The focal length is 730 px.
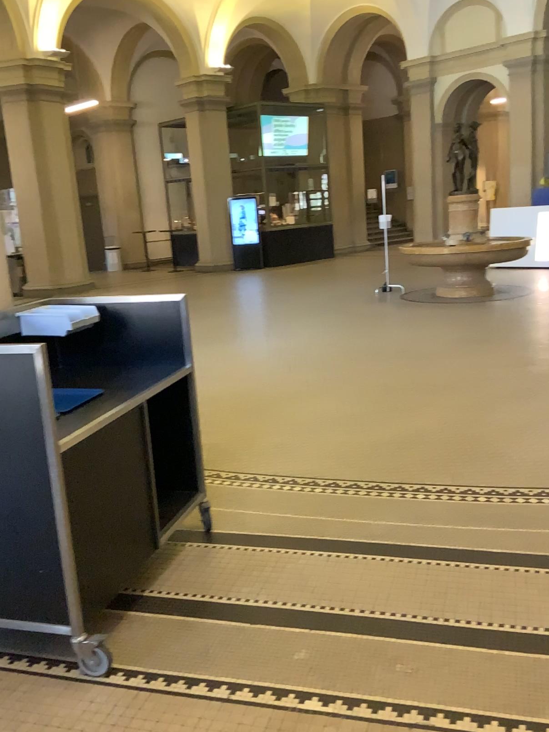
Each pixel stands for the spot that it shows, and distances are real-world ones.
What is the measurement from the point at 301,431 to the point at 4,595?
259cm

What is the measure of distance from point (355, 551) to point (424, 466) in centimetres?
109

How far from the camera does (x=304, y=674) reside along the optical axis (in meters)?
2.48

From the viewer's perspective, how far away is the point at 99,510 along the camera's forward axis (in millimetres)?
2736

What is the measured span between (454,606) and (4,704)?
164 cm

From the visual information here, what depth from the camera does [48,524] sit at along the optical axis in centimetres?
251

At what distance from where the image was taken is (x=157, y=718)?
235 centimetres

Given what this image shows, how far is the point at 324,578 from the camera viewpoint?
10.2 ft

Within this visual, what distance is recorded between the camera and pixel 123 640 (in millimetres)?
2756

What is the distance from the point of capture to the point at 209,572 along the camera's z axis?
3210 mm

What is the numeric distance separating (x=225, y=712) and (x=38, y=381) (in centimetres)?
122

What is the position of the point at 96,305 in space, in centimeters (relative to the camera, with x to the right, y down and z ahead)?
(-89, -30, 362)

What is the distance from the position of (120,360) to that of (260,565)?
1.19 meters

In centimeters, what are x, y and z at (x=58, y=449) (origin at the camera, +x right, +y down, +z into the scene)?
(-72, 28, 246)

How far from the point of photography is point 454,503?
148 inches

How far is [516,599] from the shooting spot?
9.26 feet

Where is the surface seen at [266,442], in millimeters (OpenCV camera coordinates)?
(-49, 504, 4811)
